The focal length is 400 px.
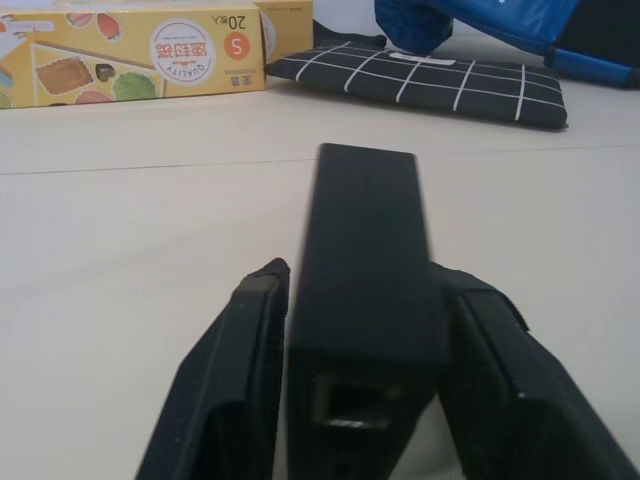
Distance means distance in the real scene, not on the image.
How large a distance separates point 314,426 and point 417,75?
28.9cm

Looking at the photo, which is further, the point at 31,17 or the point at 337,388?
the point at 31,17

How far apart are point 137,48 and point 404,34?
27.4 cm

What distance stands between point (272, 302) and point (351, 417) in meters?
0.027

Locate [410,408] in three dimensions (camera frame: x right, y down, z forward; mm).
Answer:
(16, 30, 70)

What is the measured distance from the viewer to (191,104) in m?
0.298

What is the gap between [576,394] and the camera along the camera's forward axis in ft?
0.200

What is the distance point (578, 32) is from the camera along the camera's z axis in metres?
0.340

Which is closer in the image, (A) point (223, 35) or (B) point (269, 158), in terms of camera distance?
(B) point (269, 158)

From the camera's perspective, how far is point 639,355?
0.109 metres

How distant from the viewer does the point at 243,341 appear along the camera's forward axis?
67 millimetres

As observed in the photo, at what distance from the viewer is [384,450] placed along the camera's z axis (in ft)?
0.242

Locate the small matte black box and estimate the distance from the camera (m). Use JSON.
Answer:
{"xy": [364, 290], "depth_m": 0.071}

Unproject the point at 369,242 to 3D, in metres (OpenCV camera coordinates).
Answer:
(0.010, 0.000, 0.078)

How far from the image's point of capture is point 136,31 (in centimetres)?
27.7

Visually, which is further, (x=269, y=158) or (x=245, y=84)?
(x=245, y=84)

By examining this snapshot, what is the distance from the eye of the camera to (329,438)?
7.3 cm

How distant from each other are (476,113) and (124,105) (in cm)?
25.5
